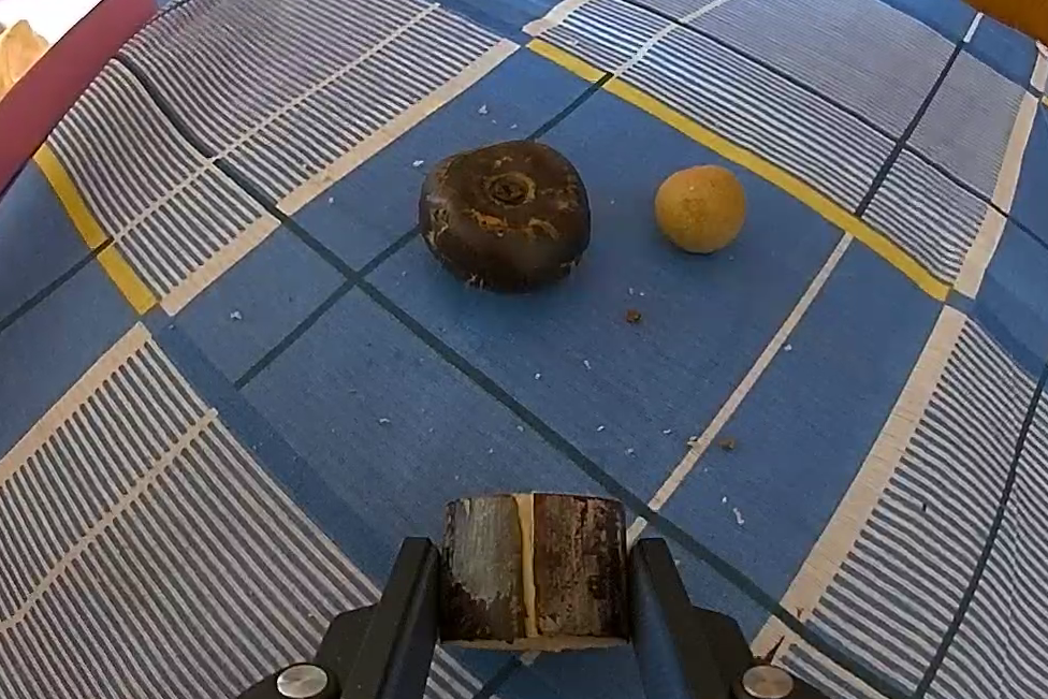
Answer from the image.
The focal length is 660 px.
Prompt: To widen the gap between the small ball-shaped fruit at (700,207) and the flat round fruit at (503,214) by nudging only the flat round fruit at (503,214), which side of the flat round fruit at (503,214) do you touch, left or right, in the camera's view?
Response: right

Prompt: If the wrist camera were aimed at the flat round fruit at (503,214), which way should it pan to aim at the small ball-shaped fruit at (700,207), left or right?
Response: right

